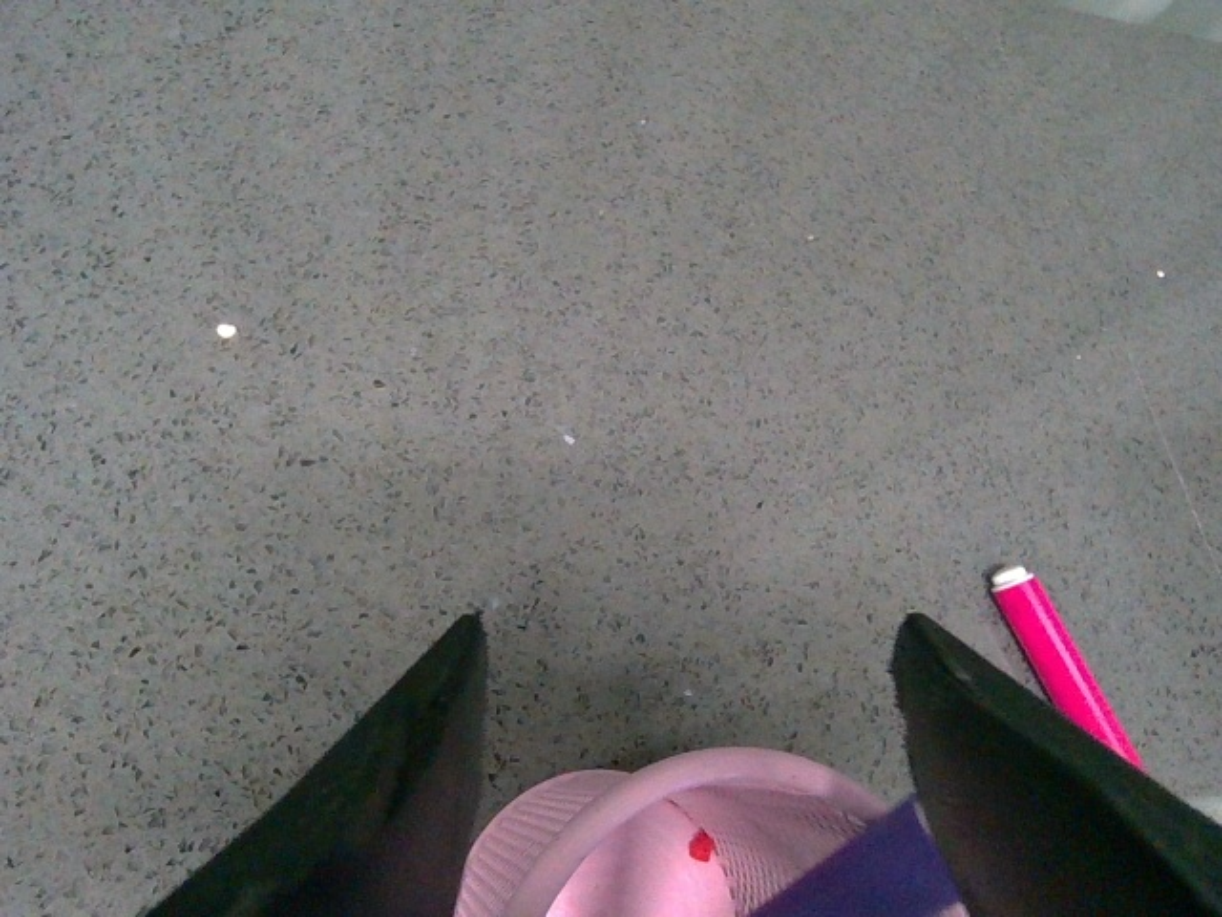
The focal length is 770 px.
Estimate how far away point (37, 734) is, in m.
0.18
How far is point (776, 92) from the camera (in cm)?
36.5
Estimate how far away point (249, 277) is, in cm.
24.4
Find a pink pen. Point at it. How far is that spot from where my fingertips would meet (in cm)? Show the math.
Where the fingertips would meet: at (677, 630), depth ≈ 10.2 cm
Pink pen: at (1020, 597), depth ≈ 27.0 cm
Ahead = object depth - fingertip depth = 27.0 - 10.2 = 16.8 cm
Right of the fingertips ≈ 13.7 cm
Down from the fingertips ≈ 2.4 cm
Straight-line distance = √(ahead² + right² + down²) = √(16.8² + 13.7² + 2.4²) = 21.8 cm
